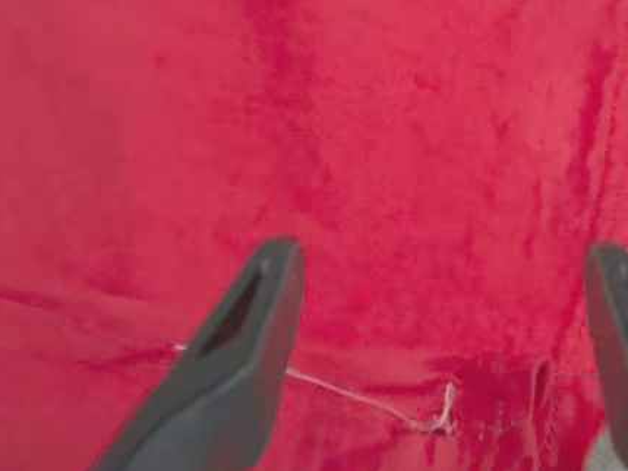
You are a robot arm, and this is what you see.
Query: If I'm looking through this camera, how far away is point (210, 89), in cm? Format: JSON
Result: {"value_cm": 21.7}
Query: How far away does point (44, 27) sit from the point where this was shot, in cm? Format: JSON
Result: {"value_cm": 24.6}
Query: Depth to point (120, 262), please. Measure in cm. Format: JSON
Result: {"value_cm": 19.6}
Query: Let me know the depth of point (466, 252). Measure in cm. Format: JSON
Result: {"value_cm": 17.8}
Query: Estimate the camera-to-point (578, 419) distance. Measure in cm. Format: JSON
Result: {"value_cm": 15.4}
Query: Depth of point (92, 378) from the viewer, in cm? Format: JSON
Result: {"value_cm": 18.4}
